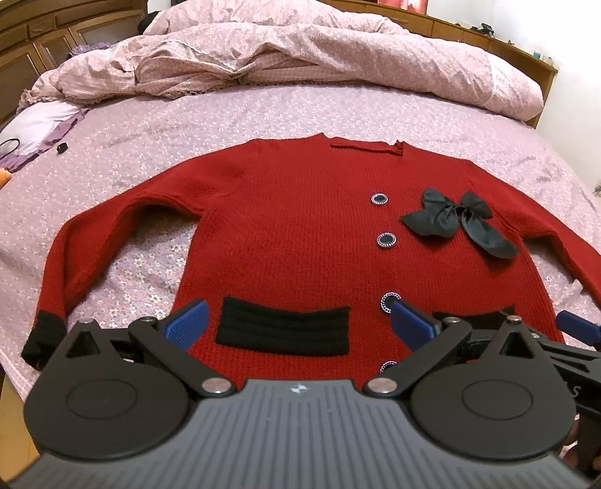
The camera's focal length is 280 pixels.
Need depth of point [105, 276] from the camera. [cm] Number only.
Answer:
25.3
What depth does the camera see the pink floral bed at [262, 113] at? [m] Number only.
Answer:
0.563
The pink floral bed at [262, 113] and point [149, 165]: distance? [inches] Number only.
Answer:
10.7
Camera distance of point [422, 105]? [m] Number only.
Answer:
0.658
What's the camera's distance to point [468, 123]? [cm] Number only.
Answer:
61.4
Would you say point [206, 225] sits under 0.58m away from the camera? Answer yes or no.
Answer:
Yes
